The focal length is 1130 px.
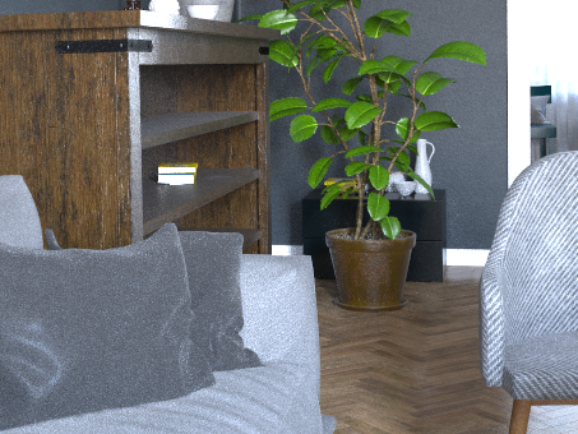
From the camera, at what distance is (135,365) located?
2.00m

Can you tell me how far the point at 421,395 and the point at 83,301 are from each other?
1.84 metres

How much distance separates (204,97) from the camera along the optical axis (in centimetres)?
457

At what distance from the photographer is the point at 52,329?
1929 mm

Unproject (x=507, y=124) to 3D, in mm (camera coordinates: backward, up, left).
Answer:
(-5761, 465, -1076)

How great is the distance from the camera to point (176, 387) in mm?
2082

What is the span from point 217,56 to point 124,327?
1798 mm

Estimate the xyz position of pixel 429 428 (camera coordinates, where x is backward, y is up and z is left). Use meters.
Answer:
(-3.30, -0.59, -0.39)

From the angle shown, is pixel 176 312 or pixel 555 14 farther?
pixel 555 14

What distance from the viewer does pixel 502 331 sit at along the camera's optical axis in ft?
7.92

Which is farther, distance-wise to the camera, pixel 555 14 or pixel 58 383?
pixel 555 14

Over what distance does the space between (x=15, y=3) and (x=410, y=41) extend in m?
3.04

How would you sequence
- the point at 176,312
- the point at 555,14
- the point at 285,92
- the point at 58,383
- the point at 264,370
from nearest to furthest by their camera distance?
1. the point at 58,383
2. the point at 176,312
3. the point at 264,370
4. the point at 285,92
5. the point at 555,14

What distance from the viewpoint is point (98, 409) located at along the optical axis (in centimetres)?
203

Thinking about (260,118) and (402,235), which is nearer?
(260,118)

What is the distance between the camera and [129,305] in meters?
2.03

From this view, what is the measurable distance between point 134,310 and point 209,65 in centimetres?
262

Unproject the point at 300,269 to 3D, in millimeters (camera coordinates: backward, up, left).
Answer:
(-2505, -114, -23)

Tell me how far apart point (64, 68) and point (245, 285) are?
0.76 metres

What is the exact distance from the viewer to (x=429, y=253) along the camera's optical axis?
212 inches

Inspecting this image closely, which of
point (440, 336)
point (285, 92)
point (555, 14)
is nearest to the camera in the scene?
point (440, 336)

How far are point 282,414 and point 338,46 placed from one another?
9.38 ft

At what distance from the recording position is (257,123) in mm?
4553
